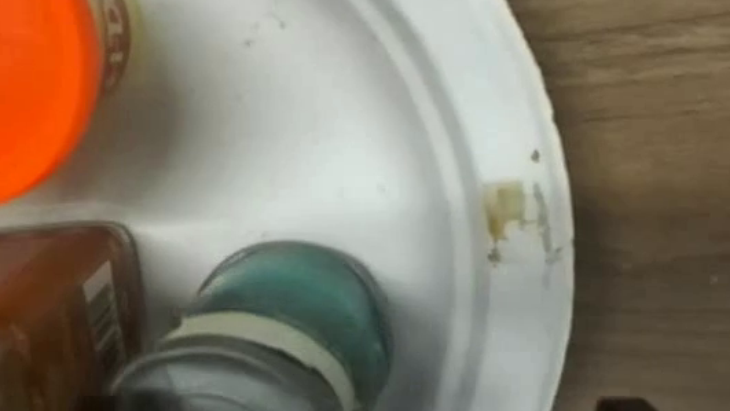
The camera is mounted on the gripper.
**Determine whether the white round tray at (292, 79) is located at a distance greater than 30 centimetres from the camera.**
no

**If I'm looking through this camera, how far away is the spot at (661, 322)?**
Relative to the camera, the spot at (661, 322) sits at a depth of 22.0 centimetres.

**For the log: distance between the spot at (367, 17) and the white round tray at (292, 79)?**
Between the spot at (367, 17) and the white round tray at (292, 79), the distance is 2.3 centimetres.

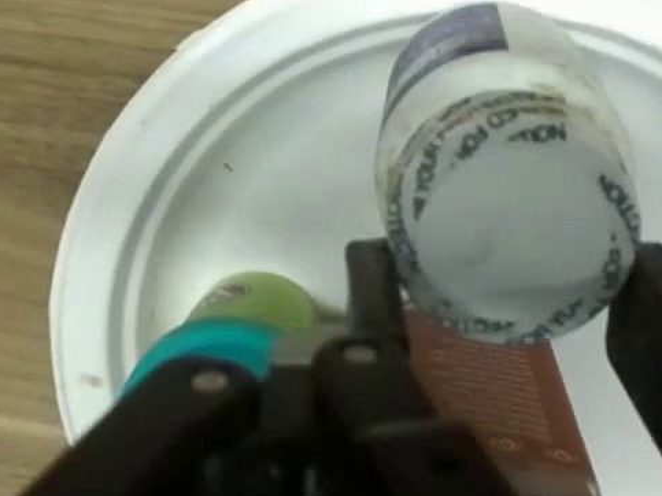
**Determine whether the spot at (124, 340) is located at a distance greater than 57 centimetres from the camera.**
no

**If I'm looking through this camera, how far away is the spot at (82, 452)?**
Relative to the camera, the spot at (82, 452) sits at a depth of 10.7 centimetres.

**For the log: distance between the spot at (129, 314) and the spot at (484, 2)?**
Between the spot at (129, 314) and the spot at (484, 2), the distance is 12.0 centimetres.

